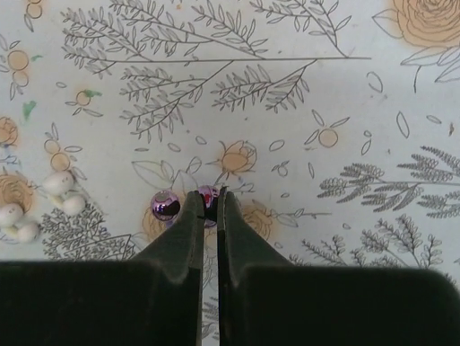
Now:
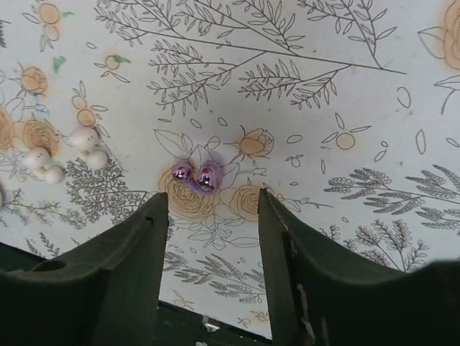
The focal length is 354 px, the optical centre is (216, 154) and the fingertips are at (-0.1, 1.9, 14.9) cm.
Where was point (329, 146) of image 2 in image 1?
[313, 147]
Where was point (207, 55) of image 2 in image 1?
[176, 74]
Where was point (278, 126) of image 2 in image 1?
[258, 134]
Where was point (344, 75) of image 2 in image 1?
[313, 70]
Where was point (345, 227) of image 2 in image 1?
[349, 235]
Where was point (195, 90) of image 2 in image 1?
[169, 112]
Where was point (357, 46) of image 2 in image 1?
[319, 40]
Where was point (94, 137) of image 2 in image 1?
[69, 180]
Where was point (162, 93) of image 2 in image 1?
[136, 120]
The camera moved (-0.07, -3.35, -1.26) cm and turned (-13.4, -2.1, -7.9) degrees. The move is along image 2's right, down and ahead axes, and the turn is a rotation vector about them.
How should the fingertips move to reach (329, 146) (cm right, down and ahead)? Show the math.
Match in image 1: (313, 147)
Lens distortion: small
Corrected for the turn = (313, 147) rotated by (13.4, 2.1, 7.9) degrees = (336, 77)
Parallax in y = 77 - 146 = -69 px
Pixels from centre = 77 - 154 = -77 px
Depth = (focal length * move down - pixels from centre * move ahead) / parallax = (354 * (-3.35) - (-77) * (-1.26)) / (-69) = (-1185.9 - 97.02) / (-69) = -1282.92 / (-69) = 18.6 cm
Right of the camera = (x - centre x) * depth / focal length = (329 - 216) * 18.6 / 354 = 5.9 cm
Down from the camera = (y - centre y) * depth / focal length = (146 - 154) * 18.6 / 354 = -0.4 cm
Offset = (right, down, depth) - fingertips = (5.9, -0.4, 18.6) - (-0.1, 1.9, 14.9) = (6.0, -2.3, 3.7) cm
Between the fingers? no
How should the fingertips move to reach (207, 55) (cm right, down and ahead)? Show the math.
Match in image 1: (176, 74)
Lens distortion: small
Corrected for the turn = (176, 74) rotated by (13.4, 2.1, 7.9) degrees = (205, -23)
Parallax in y = -23 - 55 = -78 px
Pixels from centre = -23 - 154 = -177 px
Depth = (focal length * move down - pixels from centre * move ahead) / parallax = (354 * (-3.35) - (-177) * (-1.26)) / (-78) = (-1185.9 - 223.02) / (-78) = -1408.92 / (-78) = 18.1 cm
Right of the camera = (x - centre x) * depth / focal length = (207 - 216) * 18.1 / 354 = -0.5 cm
Down from the camera = (y - centre y) * depth / focal length = (55 - 154) * 18.1 / 354 = -5.1 cm
Offset = (right, down, depth) - fingertips = (-0.5, -5.1, 18.1) - (-0.1, 1.9, 14.9) = (-0.4, -7.0, 3.2) cm
Between the fingers? no
